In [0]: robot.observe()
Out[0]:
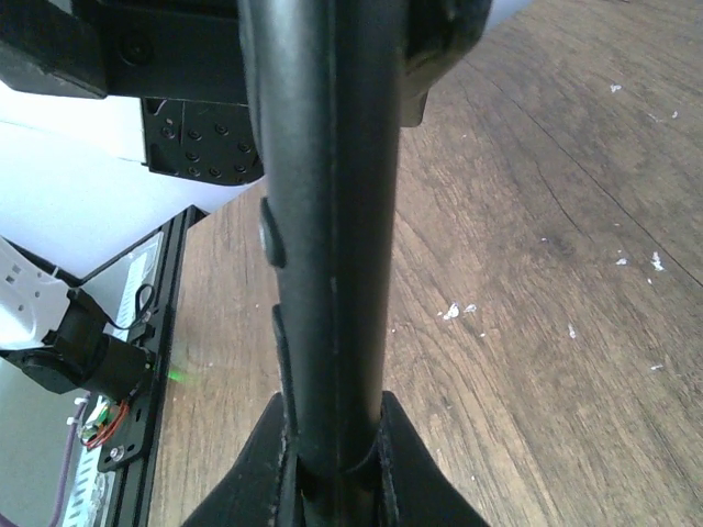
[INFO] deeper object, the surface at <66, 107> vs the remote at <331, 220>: surface at <66, 107>
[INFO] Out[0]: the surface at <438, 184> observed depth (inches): 16.7
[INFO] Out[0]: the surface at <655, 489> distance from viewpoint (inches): 8.6
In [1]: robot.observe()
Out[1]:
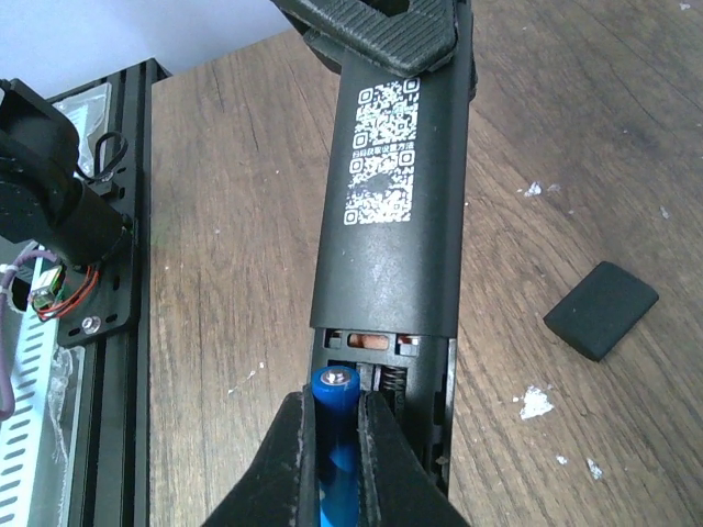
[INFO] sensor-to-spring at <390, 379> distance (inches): 3.9
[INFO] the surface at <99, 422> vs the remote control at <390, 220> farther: surface at <99, 422>
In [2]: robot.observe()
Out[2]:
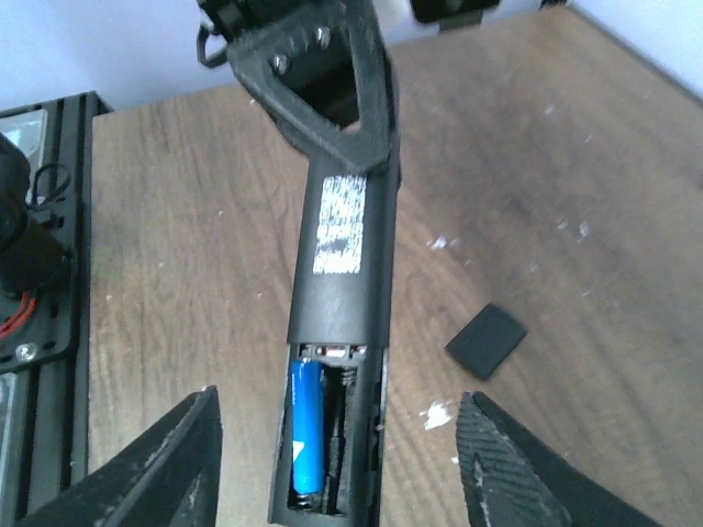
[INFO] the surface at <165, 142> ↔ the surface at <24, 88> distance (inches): 9.3
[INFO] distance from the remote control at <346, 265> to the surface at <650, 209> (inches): 15.8
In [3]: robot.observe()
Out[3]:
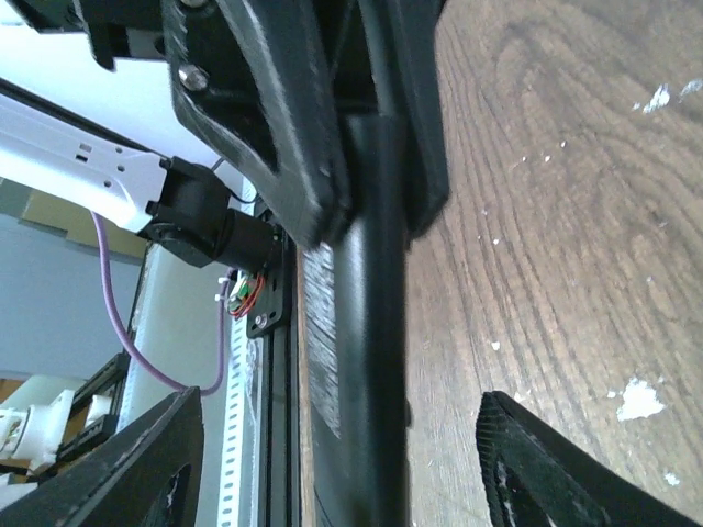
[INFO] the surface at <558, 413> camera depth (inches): 8.7
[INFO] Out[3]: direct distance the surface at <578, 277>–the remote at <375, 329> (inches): 7.9
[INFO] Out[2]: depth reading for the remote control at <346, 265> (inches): 6.2
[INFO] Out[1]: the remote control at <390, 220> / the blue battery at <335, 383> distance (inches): 1.6
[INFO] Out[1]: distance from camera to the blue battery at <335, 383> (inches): 3.5
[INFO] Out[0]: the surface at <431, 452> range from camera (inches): 11.3
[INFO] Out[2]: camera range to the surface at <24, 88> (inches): 22.5
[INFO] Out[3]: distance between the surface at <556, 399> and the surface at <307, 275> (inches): 7.4
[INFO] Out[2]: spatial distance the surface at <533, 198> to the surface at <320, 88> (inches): 12.2
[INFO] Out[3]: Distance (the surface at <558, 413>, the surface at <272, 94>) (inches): 8.6
